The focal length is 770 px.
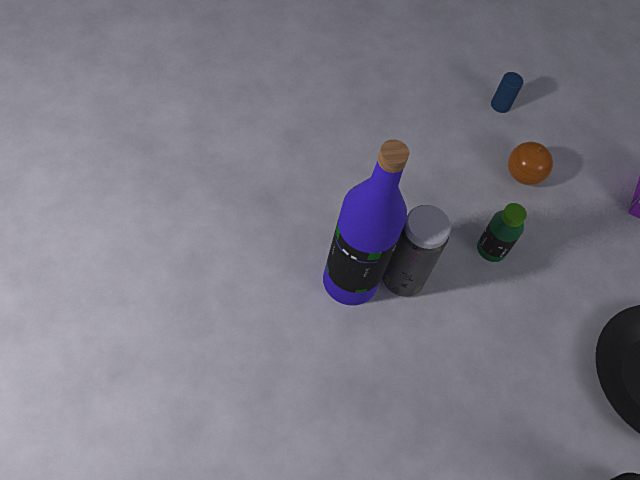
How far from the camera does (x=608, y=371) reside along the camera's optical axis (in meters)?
1.009

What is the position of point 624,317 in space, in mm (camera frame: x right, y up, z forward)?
(416, -106, 1046)

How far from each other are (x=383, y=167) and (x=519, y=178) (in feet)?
1.344

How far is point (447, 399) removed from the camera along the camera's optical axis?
38.53 inches

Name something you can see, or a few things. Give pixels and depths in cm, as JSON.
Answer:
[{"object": "cylinder", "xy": [507, 92], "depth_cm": 118.0}]

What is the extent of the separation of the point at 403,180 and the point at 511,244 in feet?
0.625

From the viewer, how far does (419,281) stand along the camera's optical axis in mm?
999

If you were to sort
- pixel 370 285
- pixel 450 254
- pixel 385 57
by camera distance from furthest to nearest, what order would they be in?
pixel 385 57 → pixel 450 254 → pixel 370 285

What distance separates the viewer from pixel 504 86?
46.29 inches

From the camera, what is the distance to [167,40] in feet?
3.983

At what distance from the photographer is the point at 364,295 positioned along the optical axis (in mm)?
1005

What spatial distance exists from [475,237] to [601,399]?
0.276m

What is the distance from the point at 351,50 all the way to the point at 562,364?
1.947 ft

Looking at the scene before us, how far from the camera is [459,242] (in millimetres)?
1095

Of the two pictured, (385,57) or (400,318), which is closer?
(400,318)

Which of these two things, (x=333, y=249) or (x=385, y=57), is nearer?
(x=333, y=249)

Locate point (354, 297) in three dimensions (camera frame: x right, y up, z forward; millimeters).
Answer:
(45, -75, 1005)

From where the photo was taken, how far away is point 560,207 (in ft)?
3.760
